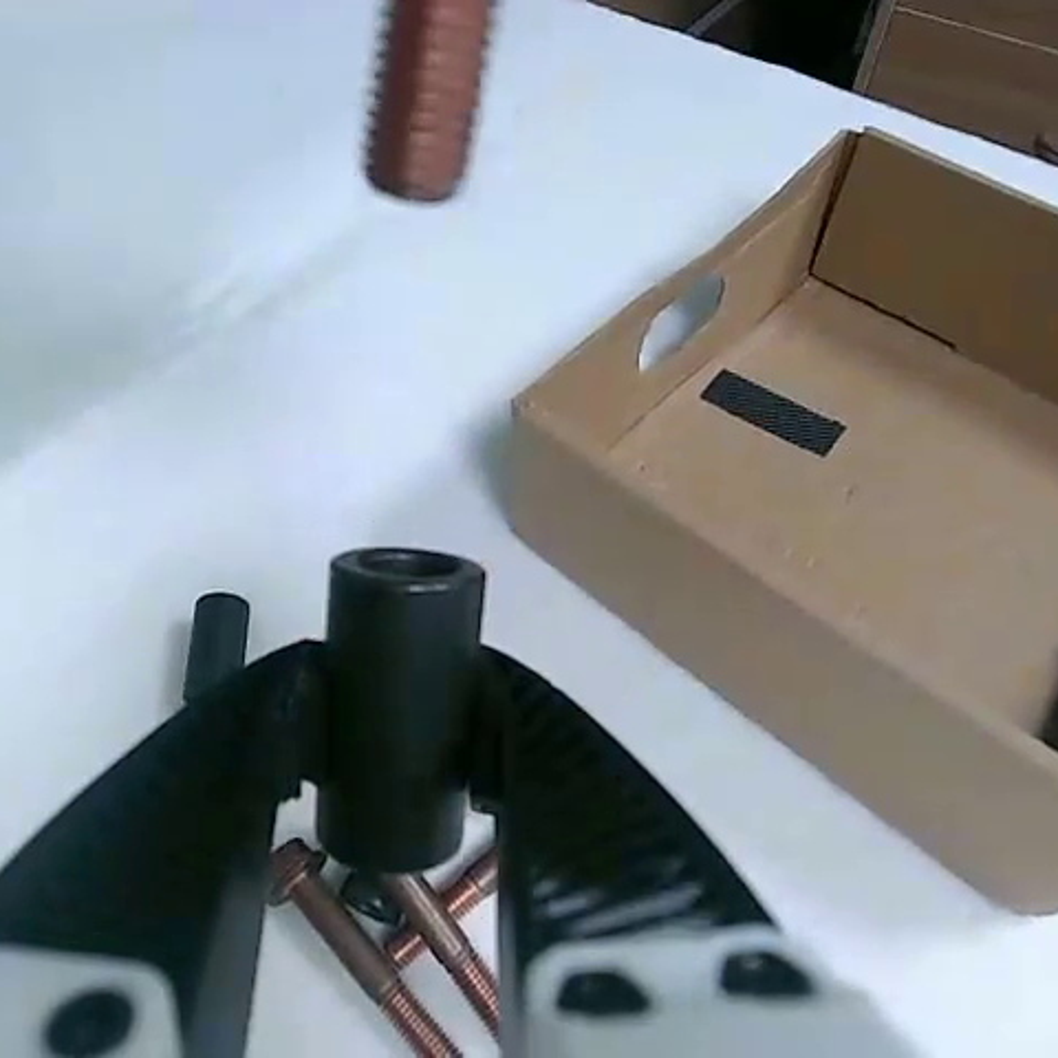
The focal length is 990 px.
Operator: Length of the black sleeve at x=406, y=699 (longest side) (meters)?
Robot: roughly 0.044 meters
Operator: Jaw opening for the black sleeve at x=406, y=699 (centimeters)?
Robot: roughly 1.9 centimeters
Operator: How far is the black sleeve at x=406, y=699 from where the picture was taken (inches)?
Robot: roughly 5.0 inches
